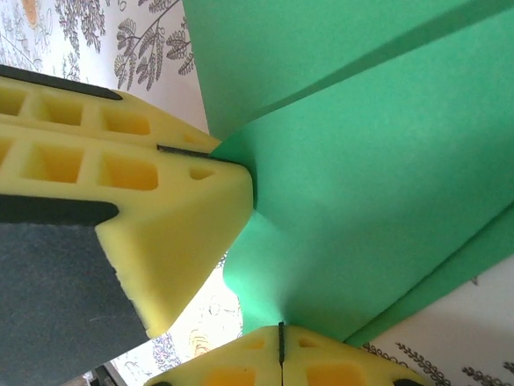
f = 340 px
pre-approach fingertip alignment for the green paper near <381, 171>: right by 16 millimeters; up by 53 millimeters
